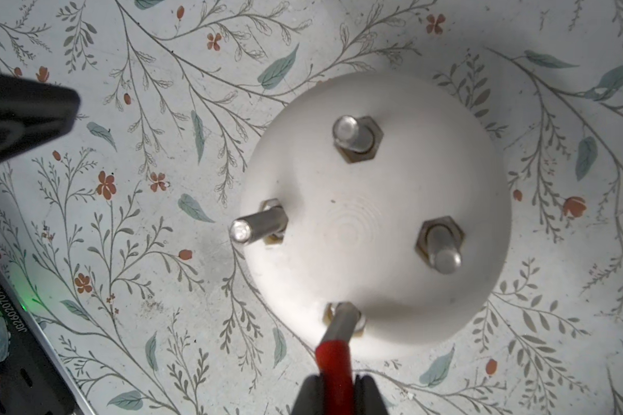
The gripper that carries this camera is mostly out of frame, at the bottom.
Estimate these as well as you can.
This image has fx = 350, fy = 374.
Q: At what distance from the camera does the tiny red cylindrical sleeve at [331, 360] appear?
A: about 8.4 centimeters
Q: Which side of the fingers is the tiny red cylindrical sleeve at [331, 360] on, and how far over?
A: left by 0.3 centimeters
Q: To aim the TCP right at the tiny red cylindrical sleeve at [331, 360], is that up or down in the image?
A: up
